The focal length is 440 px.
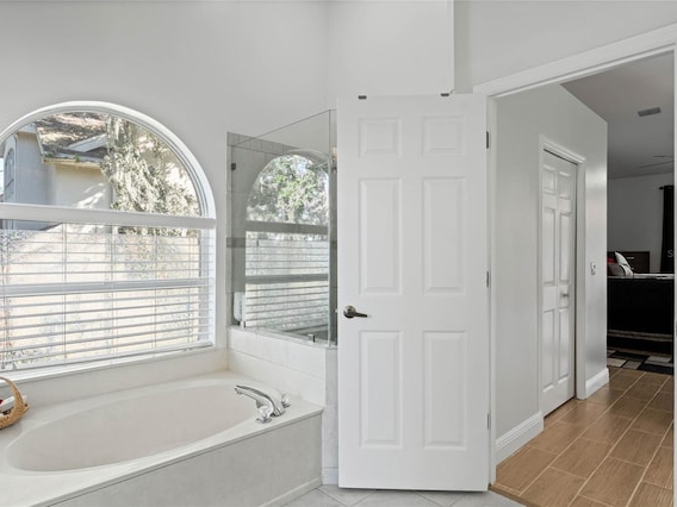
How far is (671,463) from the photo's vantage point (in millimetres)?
2657

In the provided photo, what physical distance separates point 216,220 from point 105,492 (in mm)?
1799

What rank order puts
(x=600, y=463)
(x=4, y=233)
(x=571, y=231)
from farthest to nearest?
(x=571, y=231) > (x=600, y=463) > (x=4, y=233)

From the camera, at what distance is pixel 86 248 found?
2498 millimetres

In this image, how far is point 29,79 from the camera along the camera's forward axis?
2224 mm

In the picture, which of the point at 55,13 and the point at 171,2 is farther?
the point at 171,2

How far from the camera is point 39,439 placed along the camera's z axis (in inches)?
80.5

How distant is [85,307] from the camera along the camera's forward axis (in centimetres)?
250

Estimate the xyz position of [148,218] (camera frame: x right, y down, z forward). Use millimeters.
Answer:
(-1191, -220, 2744)

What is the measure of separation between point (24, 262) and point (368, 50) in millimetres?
2704

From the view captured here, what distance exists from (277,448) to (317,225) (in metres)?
1.22

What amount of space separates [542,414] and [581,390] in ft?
2.79

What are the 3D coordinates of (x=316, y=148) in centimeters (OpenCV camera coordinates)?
(-13, -63, 263)

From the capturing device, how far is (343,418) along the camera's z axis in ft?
7.68

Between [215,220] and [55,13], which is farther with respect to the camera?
[215,220]

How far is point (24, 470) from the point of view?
5.95 feet

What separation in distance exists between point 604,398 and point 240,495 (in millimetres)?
3285

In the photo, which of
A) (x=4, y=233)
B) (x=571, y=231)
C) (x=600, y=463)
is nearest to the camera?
(x=4, y=233)

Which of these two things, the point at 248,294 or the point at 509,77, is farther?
the point at 248,294

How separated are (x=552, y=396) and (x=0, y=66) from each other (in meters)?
4.12

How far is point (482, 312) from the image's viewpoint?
229 centimetres

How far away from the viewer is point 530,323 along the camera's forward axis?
9.96ft

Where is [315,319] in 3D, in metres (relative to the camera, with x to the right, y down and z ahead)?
(-0.14, 0.39, 2.60)
